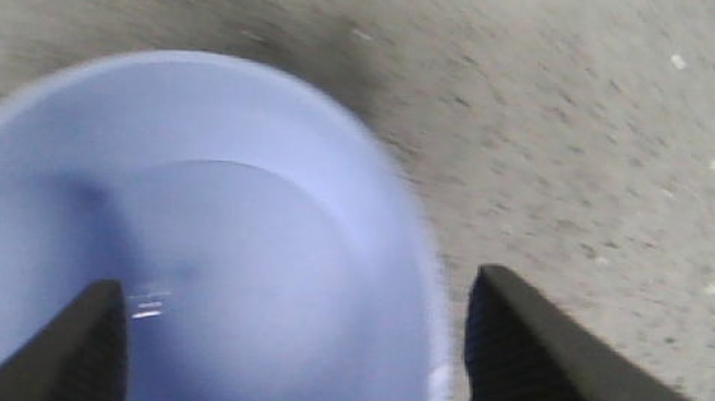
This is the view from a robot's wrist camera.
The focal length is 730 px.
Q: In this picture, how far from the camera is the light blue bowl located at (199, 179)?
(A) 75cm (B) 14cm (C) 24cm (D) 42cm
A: (C)
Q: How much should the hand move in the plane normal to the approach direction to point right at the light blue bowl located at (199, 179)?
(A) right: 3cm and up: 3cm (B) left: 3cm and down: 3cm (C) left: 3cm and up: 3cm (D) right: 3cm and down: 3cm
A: (B)
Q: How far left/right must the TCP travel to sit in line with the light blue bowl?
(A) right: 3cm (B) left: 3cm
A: (B)
